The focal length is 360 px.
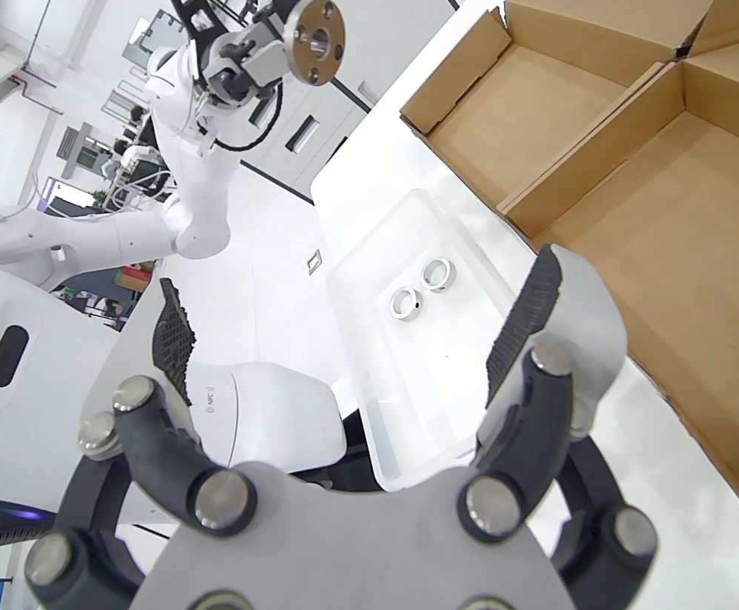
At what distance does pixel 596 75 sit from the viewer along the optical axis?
415 millimetres

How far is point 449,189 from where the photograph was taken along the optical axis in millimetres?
542

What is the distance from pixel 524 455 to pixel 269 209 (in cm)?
315.7

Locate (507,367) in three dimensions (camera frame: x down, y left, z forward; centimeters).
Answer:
(1.5, -3.1, 8.6)

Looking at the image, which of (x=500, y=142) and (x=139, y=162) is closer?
(x=500, y=142)

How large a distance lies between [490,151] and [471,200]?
8.1cm

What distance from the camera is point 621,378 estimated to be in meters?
0.328

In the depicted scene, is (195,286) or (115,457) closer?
(115,457)

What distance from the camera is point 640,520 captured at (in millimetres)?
69

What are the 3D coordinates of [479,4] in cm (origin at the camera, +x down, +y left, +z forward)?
(-58.6, -21.4, 62.1)

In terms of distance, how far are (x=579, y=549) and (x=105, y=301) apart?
5.564 meters

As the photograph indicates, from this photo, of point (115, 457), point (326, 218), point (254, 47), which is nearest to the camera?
point (115, 457)

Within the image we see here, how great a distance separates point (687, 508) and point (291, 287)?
220.1 cm

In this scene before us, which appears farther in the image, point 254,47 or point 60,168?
point 60,168

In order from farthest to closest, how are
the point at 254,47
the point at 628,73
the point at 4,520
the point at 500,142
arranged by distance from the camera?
the point at 500,142
the point at 628,73
the point at 4,520
the point at 254,47

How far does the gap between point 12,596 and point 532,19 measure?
5378 millimetres

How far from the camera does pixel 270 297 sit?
2492 millimetres

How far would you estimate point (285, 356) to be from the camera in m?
2.108

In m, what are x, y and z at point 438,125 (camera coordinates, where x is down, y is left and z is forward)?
(-0.313, -0.116, 0.596)

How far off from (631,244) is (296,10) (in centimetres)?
36.2

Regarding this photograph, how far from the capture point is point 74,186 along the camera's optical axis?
4.689 meters

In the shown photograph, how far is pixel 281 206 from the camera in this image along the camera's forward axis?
2788 millimetres

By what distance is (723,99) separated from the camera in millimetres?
279
